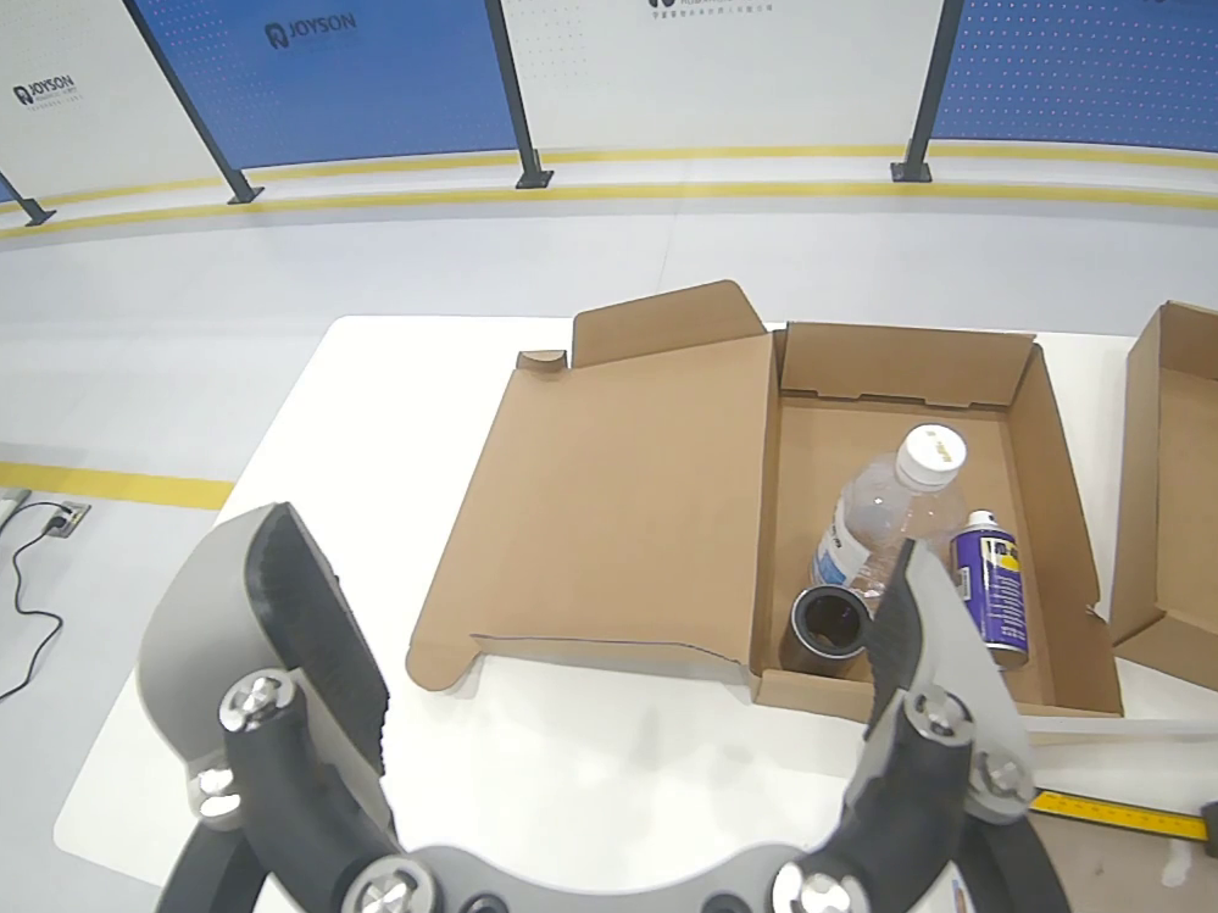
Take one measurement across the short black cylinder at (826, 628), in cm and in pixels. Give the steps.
Physical span ≈ 5.8 cm
Endpoints: (816, 674), (836, 585)
Apparent span = √((836 - 816)² + (674 - 585)²) = 91 px
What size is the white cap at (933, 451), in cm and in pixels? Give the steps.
Physical span ≈ 3.6 cm
Endpoints: (913, 488), (947, 427)
Apparent span = √((947 - 913)² + (488 - 427)²) = 70 px
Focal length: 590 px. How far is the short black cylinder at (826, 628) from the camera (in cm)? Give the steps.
Depth = focal length × physical span / apparent span = 590 × 5.8 / 91 = 37.6 cm
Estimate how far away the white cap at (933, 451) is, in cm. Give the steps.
Depth = focal length × physical span / apparent span = 590 × 3.6 / 70 = 30.3 cm
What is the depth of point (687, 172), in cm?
227.0
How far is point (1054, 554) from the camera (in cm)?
41.4
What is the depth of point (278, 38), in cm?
215.8
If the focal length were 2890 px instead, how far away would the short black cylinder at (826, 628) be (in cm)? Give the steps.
Depth = focal length × physical span / apparent span = 2890 × 5.8 / 91 = 184.2 cm
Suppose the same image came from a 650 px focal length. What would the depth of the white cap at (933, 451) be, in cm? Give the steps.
Depth = focal length × physical span / apparent span = 650 × 3.6 / 70 = 33.4 cm
